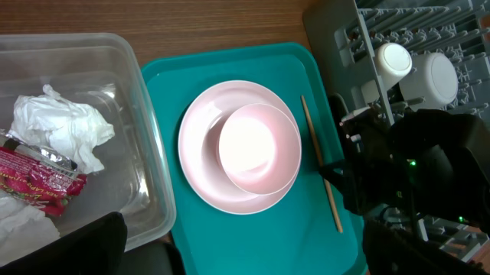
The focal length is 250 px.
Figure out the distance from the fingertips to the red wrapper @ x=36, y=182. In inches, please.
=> 9.3
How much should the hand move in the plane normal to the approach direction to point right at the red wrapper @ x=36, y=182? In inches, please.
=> left: 7.6; down: 2.6
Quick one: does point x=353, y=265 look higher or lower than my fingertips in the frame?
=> lower
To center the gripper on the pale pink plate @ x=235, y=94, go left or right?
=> left
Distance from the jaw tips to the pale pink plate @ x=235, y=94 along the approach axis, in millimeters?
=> 281
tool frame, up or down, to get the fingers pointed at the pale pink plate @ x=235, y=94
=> down
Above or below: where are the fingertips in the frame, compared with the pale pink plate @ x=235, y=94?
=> below
